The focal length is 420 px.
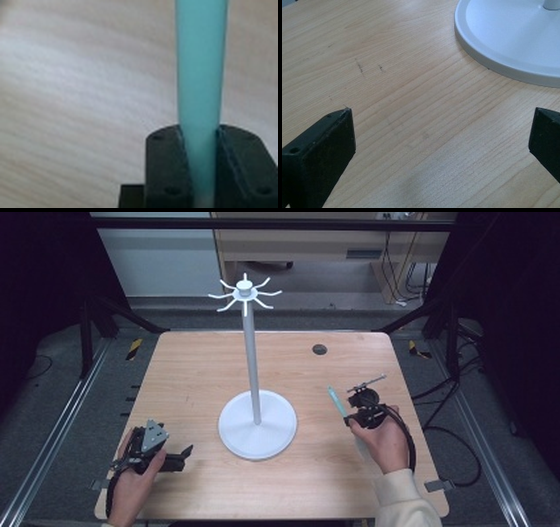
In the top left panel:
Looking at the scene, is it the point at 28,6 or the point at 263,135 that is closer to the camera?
the point at 263,135

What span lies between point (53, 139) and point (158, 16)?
0.075m

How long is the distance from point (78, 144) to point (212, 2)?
0.120 m

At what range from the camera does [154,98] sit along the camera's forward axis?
192mm

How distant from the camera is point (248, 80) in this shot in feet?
0.621

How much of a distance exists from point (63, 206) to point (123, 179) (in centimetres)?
2.9

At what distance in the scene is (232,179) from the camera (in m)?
0.081

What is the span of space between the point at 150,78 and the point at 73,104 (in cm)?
3.7

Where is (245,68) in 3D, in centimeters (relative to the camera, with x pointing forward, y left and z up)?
(19.1, -4.9, 1.6)

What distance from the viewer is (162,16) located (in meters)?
0.201

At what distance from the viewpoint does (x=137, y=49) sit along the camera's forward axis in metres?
0.198

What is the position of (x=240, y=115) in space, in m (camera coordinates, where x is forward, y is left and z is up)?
(0.186, -0.045, -0.005)

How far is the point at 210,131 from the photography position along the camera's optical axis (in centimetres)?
9.4

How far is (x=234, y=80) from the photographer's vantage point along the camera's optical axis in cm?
19.0

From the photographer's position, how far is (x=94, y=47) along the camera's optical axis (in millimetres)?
200

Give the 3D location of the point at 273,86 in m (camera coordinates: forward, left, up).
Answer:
(0.187, -0.060, 0.008)

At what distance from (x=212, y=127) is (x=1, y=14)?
5.89 inches

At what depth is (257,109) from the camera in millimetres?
186
